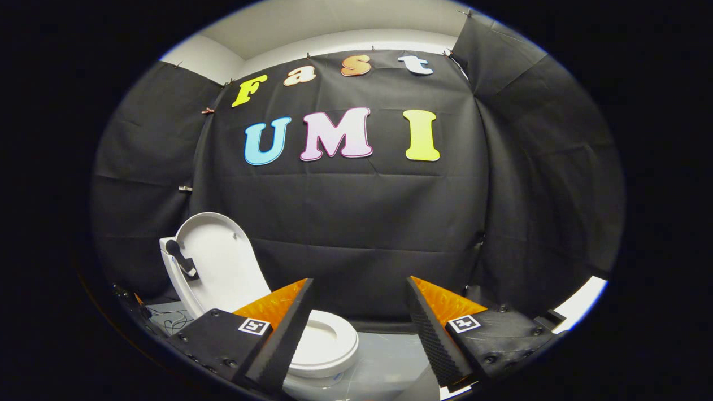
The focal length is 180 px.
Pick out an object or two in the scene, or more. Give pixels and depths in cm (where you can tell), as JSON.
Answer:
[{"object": "white toilet", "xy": [325, 349]}, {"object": "toilet lid", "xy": [220, 268]}, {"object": "black cloth wall", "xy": [362, 222], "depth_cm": 77.0}]

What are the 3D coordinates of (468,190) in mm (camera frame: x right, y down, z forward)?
(480, -56, 697)

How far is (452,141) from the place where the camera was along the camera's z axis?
738 millimetres

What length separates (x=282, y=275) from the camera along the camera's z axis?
31.70 inches

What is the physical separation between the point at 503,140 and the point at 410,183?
1.615 ft

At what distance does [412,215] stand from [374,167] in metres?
0.286

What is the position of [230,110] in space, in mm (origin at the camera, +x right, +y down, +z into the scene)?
(-1062, -879, 1111)

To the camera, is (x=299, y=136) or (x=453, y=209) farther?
(x=299, y=136)

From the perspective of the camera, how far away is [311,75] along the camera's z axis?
99.7cm

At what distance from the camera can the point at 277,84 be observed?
1041mm

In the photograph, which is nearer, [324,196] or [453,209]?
[453,209]

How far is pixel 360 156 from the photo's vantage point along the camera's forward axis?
32.10 inches

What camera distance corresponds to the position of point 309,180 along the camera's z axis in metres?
0.845

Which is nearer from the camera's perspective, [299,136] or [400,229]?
[400,229]

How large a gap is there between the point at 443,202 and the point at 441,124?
0.437 m

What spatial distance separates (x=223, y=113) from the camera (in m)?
1.132

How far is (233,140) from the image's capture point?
1031 millimetres

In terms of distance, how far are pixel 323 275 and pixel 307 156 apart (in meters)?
0.657
